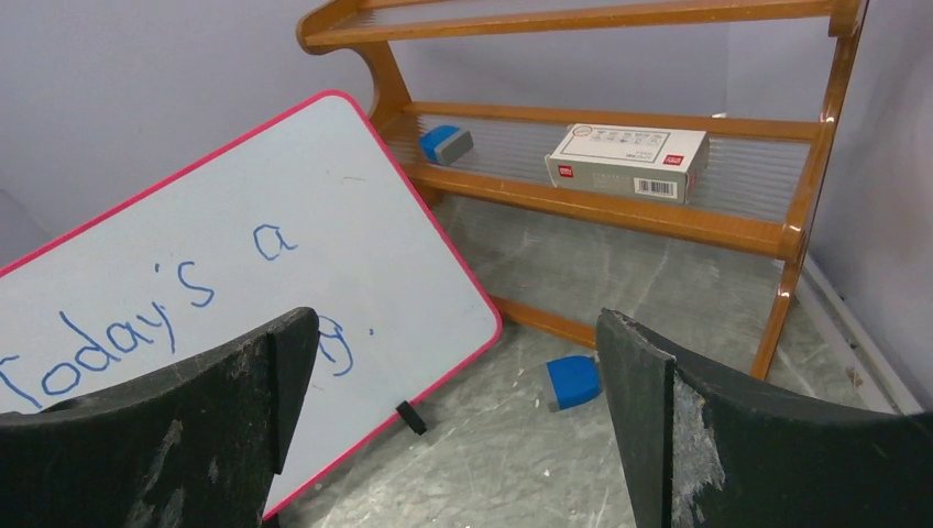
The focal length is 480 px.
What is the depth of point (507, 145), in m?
0.505
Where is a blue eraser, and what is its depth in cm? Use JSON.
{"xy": [574, 385], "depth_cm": 43.6}
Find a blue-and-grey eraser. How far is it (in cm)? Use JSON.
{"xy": [445, 143], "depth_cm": 50.0}
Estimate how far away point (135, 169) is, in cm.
79.3
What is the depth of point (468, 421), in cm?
46.4
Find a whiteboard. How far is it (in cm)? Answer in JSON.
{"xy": [289, 224], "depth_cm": 44.3}
